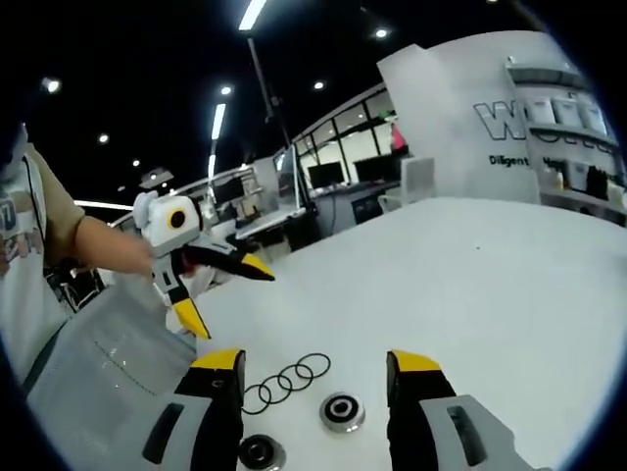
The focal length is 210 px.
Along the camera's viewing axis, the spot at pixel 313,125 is 372.2cm out.
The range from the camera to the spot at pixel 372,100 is 261.5cm.
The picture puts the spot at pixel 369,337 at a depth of 25.2cm.
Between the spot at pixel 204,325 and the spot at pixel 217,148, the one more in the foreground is the spot at pixel 204,325.
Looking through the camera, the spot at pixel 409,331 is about 23.9cm away.
